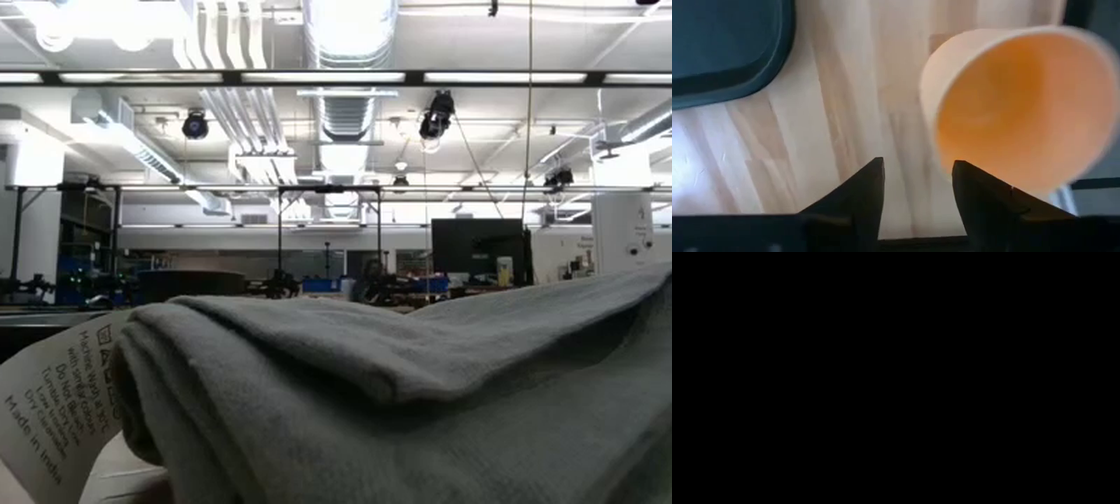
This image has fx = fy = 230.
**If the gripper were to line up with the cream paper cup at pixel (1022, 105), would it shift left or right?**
Right.

